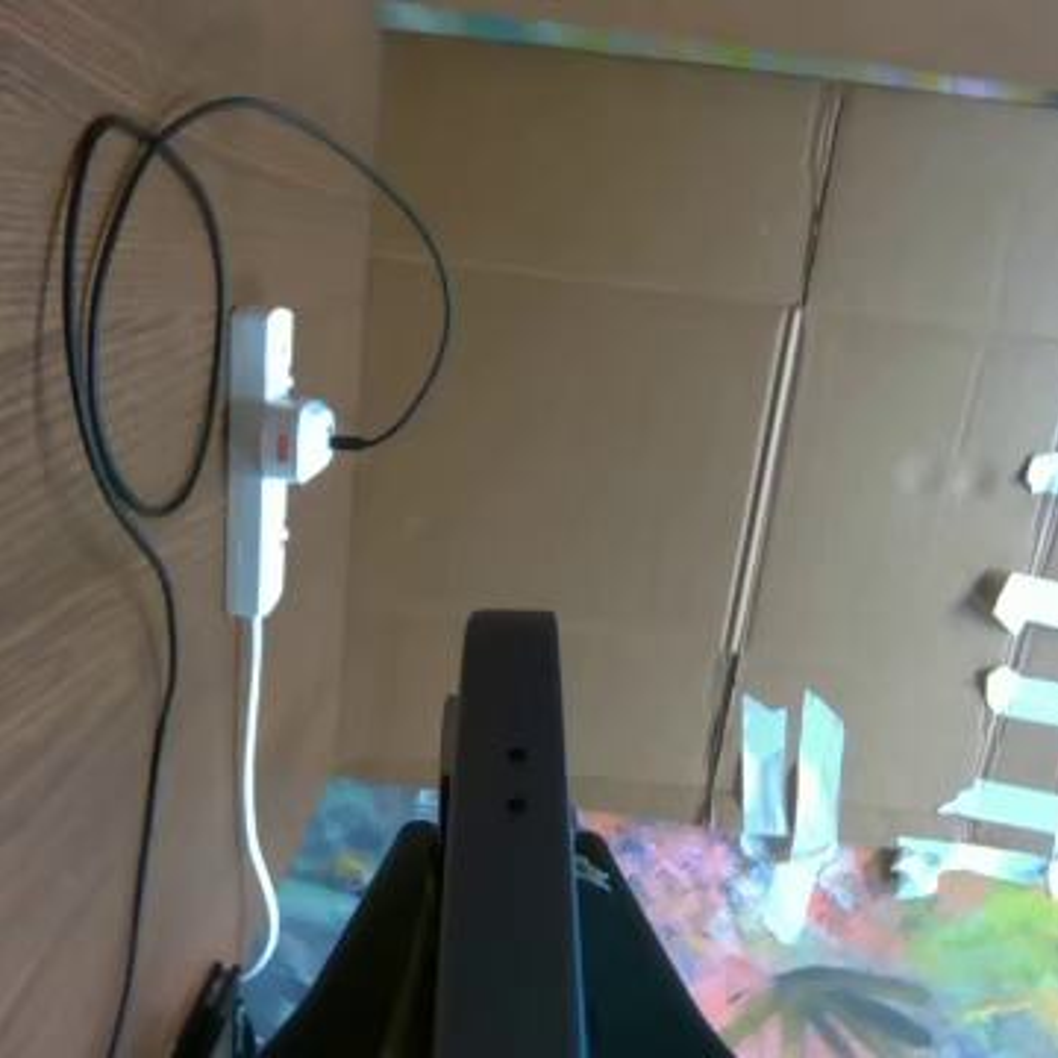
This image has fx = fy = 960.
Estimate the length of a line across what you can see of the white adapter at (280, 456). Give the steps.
Physical span ≈ 19.7 cm
Endpoints: (280, 310), (280, 595)
Span in pixels = 595 - 310 = 285 px
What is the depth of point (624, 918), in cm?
7.2
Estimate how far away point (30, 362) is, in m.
0.369
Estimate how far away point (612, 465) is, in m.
1.004
